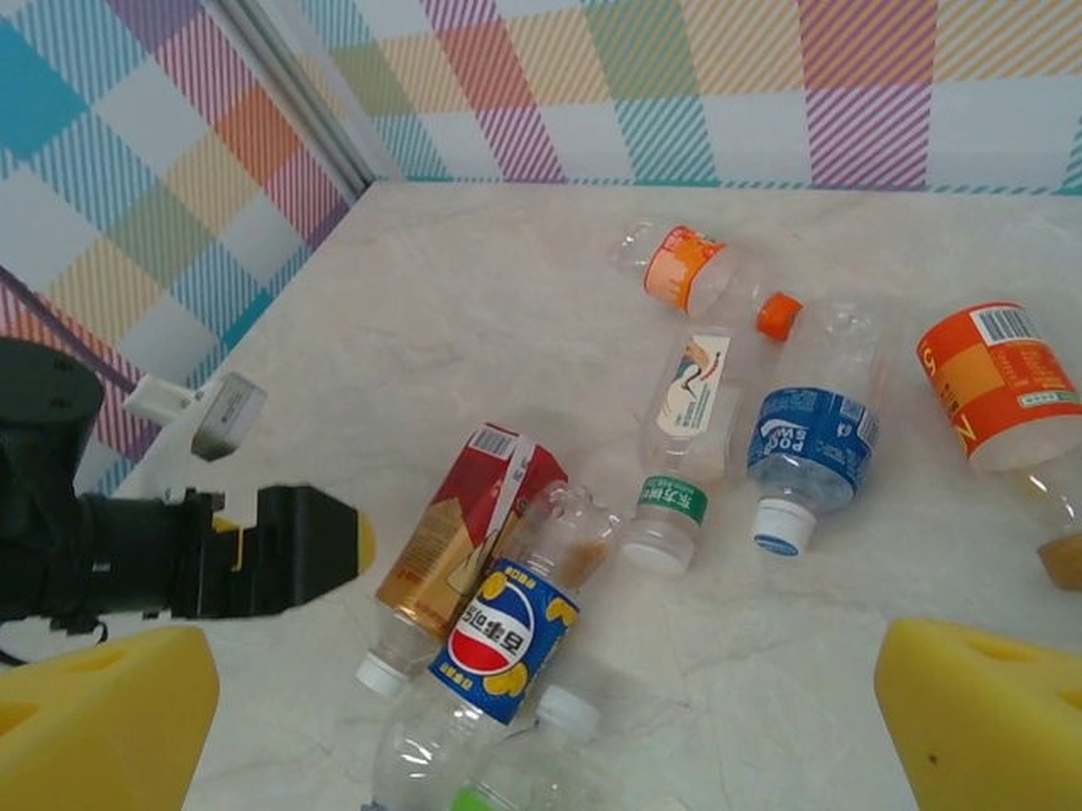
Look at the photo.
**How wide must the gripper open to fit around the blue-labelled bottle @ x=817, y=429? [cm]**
6 centimeters

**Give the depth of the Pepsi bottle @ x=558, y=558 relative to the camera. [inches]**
15 inches

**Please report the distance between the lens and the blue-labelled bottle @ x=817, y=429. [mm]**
362 millimeters

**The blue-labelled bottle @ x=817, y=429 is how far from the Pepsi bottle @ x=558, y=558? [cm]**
16 centimeters

